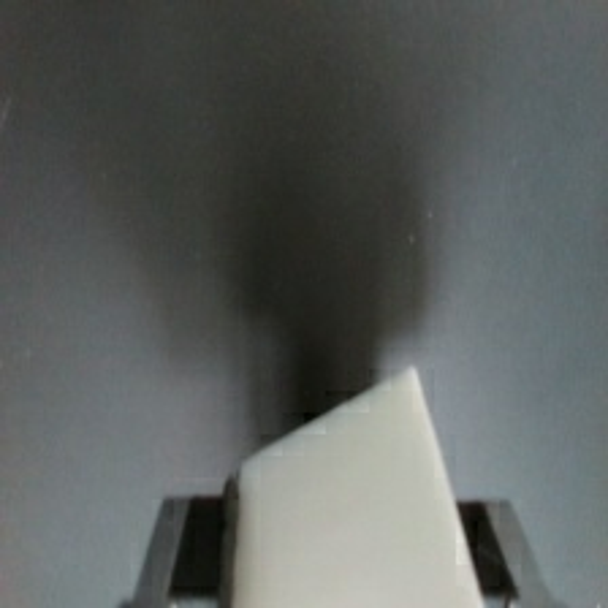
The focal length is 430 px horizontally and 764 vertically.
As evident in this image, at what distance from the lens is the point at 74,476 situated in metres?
0.101

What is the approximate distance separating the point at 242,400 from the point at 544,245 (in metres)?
0.069

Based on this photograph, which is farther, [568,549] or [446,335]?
[568,549]

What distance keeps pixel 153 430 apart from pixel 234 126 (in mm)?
45

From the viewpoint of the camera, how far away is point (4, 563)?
10.7cm

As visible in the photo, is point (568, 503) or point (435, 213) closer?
point (435, 213)

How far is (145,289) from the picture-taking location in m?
0.090

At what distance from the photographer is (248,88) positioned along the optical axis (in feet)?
0.265

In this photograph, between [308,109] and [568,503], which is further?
[568,503]

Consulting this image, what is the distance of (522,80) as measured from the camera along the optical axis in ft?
0.275

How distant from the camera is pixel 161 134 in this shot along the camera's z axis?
0.082 meters

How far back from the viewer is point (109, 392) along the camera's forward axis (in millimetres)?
96

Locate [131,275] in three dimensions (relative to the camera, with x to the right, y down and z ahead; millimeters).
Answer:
(-37, -3, 89)

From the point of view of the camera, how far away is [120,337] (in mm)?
93

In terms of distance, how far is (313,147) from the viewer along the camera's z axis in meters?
0.085

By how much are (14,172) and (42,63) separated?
0.045 feet

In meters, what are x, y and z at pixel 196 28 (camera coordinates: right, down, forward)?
(-0.020, -0.027, 0.077)

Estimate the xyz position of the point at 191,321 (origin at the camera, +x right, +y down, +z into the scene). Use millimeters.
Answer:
(-25, 3, 93)

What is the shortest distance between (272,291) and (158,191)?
0.026 metres

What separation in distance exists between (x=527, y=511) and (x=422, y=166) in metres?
0.064

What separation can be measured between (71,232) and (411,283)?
2.77 inches
